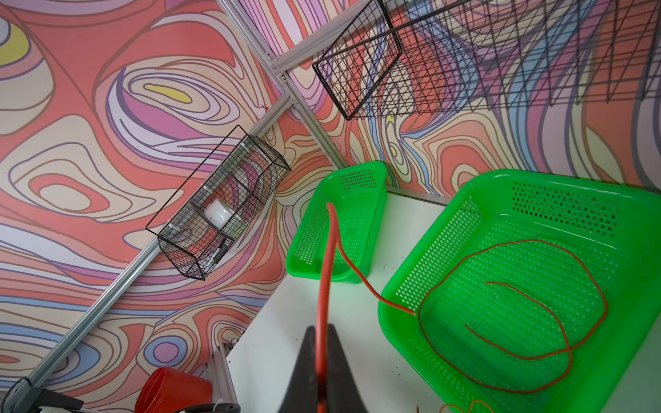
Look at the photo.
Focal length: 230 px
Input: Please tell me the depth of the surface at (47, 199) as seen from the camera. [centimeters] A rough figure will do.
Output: about 51 centimeters
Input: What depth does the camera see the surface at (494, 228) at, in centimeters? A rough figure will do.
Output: about 49 centimeters
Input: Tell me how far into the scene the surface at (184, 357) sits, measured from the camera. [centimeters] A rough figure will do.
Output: about 75 centimeters
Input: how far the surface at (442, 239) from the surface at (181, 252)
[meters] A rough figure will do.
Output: about 0.68 meters
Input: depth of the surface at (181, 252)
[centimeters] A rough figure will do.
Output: about 66 centimeters
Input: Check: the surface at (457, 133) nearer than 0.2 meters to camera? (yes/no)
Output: no
